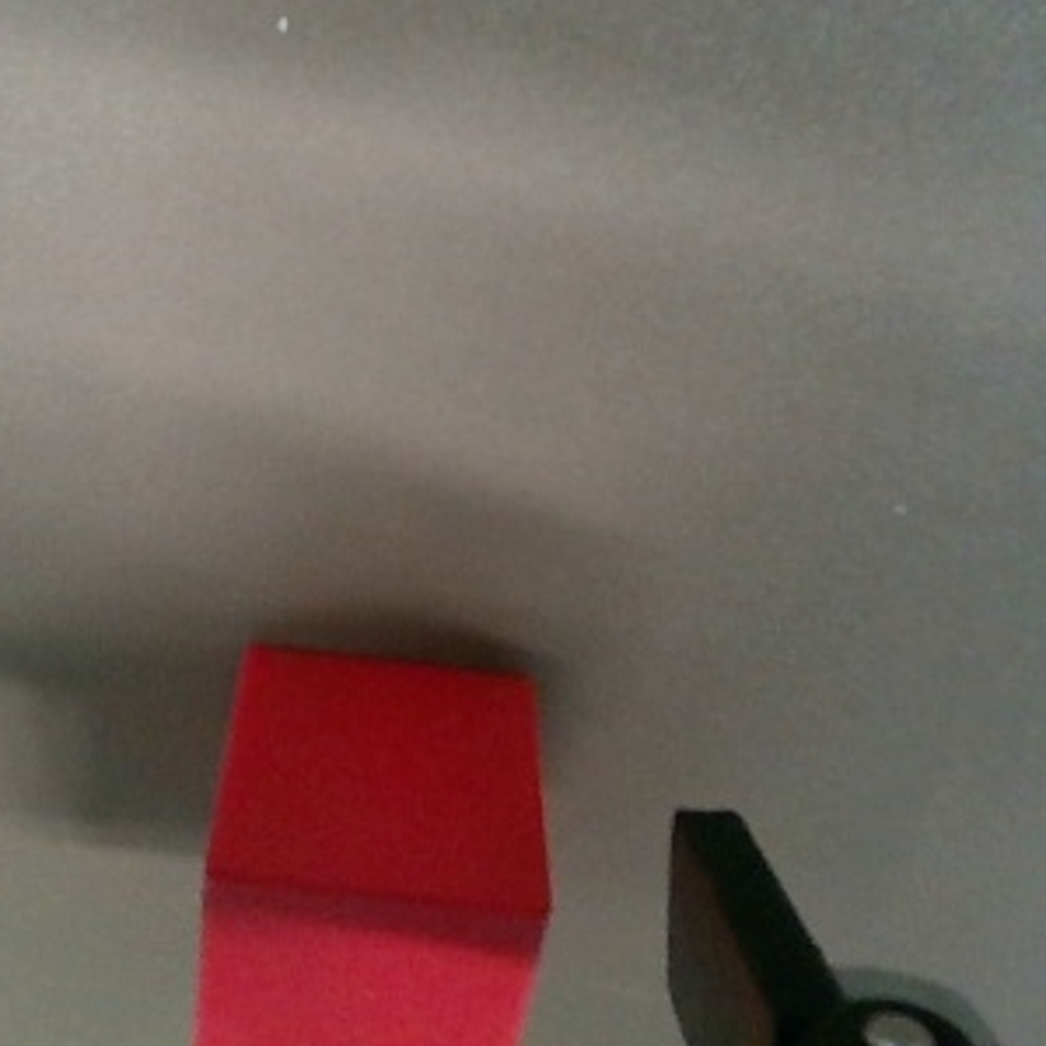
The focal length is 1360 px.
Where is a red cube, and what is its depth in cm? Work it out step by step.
Pixel: (376, 918)
Edge pixels: (204, 861), (548, 899)
Apparent size = sqrt((548 - 204)**2 + (899 - 861)**2) = 346 px
Actual size ~ 3.2 cm
Distance from the camera = focal length * actual size / apparent size = 1360 * 3.2 / 346 = 12.6 cm
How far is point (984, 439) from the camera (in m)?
0.140
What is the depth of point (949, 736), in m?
0.157
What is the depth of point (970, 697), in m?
0.154
